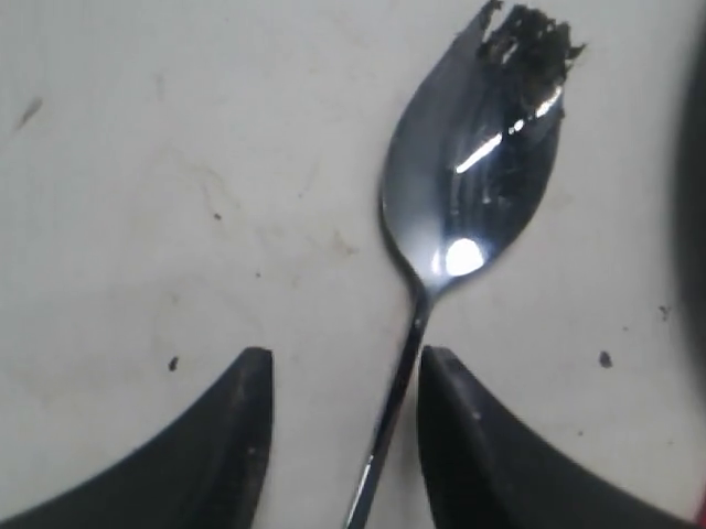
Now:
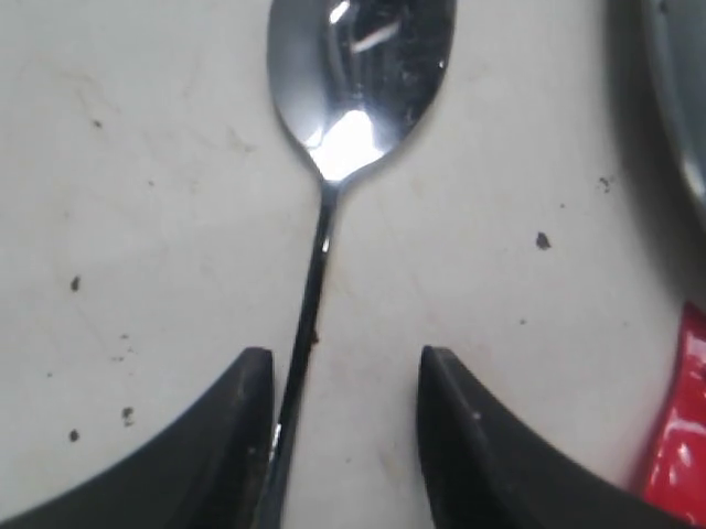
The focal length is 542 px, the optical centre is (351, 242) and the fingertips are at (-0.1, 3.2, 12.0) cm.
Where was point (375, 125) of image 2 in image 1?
[470, 242]
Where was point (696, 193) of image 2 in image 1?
out of view
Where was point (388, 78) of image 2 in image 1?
[486, 202]
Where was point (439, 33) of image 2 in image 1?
[538, 169]
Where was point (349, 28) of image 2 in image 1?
[457, 154]
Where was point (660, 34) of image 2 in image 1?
out of view
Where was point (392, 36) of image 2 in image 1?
[494, 166]
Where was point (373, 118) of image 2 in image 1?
[469, 236]
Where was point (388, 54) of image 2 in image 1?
[487, 179]
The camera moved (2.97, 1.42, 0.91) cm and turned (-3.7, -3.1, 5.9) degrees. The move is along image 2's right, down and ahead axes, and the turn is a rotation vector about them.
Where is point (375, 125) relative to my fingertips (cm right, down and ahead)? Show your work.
Match in image 1: (470, 242)
Lens distortion: small
With the camera's turn undone = (470, 242) rotated by (3.7, 3.1, -5.9) degrees = (499, 193)
Parallax in x = 499 − 375 = 124 px
Pixels from centre = 499 − 351 = 148 px
Depth = (focal length × move right − pixels from centre × move ahead) ÷ parallax = (542 × 2.97 − 148 × 0.91) ÷ 124 = (1609.74 − 134.68) ÷ 124 = 1475.06 ÷ 124 = 11.9 cm
Right of the camera = (x − centre x) × depth ÷ focal length = (375 − 351) × 11.9 ÷ 542 = 0.5 cm
Down from the camera = (y − centre y) × depth ÷ focal length = (125 − 242) × 11.9 ÷ 542 = -2.6 cm
Offset = (right, down, depth) − fingertips = (0.5, -2.6, 11.9) − (-0.1, 3.2, 12.0) = (0.6, -5.8, -0.1) cm
If I closed now, would that point be between the fingertips? no
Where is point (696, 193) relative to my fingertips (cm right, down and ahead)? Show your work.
Match in image 1: out of view, so can't triangulate
Depth ≈ 12.2 cm
Right of the camera = (x − centre x) × depth ÷ focal length = (696 − 351) × 12.2 ÷ 542 = 7.8 cm
Down from the camera = (y − centre y) × depth ÷ focal length = (193 − 242) × 12.2 ÷ 542 = -1.1 cm
Offset = (right, down, depth) − fingertips = (7.8, -1.1, 12.2) − (-0.1, 3.2, 12.0) = (7.9, -4.3, 0.2) cm
If I closed now, would that point be between the fingertips? no
